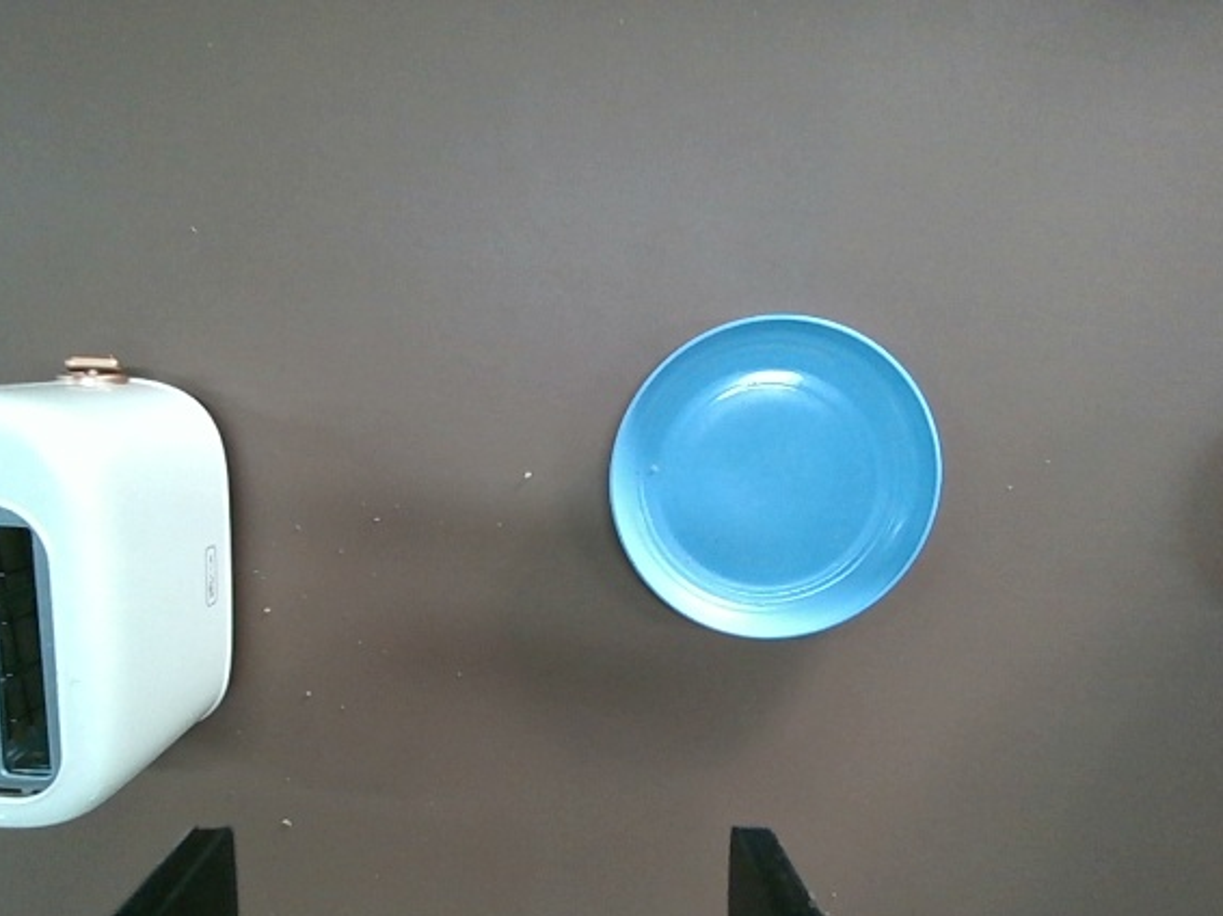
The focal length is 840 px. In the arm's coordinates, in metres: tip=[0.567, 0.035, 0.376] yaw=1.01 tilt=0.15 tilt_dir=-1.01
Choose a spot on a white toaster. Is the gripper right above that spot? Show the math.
White toaster: at (35, 605)
Spot straight below the gripper: (562, 490)
Offset right in the image ≈ -0.270 m
Offset up in the image ≈ -0.034 m
Image right, in the arm's axes = (cos(yaw), sin(yaw)) = (cos(1.01), sin(1.01)) = (0.532, 0.847)
Image up, in the arm's axes = (-sin(yaw), cos(yaw)) = (-0.847, 0.532)
Move = offset right * image right + offset up * image up = -0.270 * (0.532, 0.847) + (-0.034) * (-0.847, 0.532) = (-0.115, -0.247) m
New position = tip + move = (0.567, 0.035) + (-0.115, -0.247) = (0.452, -0.212) m
Distance to move = sqrt((-0.115)^2 + (-0.247)^2) = 0.272 m
Lined up (within 0.02 m)? 0.272 >= 0.02, so no
